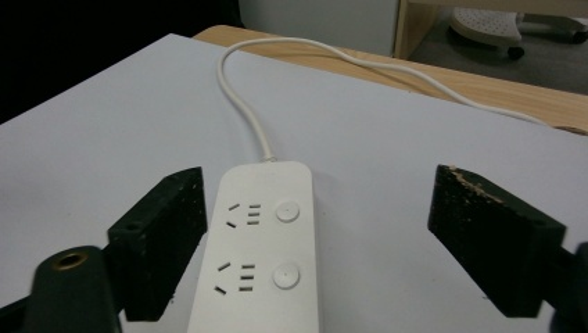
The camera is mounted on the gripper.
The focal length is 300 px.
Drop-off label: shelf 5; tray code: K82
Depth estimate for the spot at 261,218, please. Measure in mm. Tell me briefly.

Somewhere near 193 mm.

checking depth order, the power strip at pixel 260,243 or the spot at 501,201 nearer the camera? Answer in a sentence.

The nearer one is the spot at 501,201.

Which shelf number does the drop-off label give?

Shelf 5

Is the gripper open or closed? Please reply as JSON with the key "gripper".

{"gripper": "open"}

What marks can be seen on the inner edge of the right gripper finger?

It has small worn, chipped patches showing a lighter brown colour.

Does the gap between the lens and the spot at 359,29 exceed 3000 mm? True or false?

False.

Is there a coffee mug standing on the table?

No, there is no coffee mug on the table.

